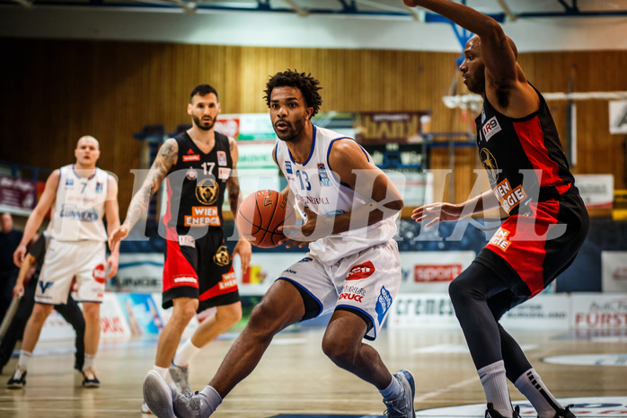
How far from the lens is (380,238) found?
13.4 ft

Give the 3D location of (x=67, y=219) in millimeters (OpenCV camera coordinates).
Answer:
(-2569, 113, 7238)

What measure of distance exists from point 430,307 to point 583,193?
761 centimetres

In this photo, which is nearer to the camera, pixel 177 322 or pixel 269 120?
pixel 177 322

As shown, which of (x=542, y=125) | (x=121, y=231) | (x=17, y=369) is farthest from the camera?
(x=17, y=369)

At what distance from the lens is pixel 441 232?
1905cm

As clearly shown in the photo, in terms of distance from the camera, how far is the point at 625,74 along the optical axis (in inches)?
859

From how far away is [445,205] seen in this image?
168 inches

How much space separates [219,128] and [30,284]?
538 inches

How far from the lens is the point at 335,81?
74.7ft

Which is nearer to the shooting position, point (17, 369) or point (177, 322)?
point (177, 322)

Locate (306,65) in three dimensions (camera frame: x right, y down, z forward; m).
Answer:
(-0.22, -4.71, 22.67)

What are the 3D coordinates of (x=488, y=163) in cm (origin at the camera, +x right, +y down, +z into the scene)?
(96, -25, 382)

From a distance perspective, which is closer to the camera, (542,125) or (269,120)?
(542,125)

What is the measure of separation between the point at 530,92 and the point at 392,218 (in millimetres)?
1118

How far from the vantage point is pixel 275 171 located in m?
21.2

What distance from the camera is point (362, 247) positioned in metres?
4.02

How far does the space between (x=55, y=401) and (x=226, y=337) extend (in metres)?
8.30

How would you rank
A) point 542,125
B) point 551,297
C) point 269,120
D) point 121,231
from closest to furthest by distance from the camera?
point 542,125
point 121,231
point 551,297
point 269,120

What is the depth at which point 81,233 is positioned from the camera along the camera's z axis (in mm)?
7199

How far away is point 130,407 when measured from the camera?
512 centimetres

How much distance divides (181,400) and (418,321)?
13.4 metres

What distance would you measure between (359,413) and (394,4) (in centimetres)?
1717
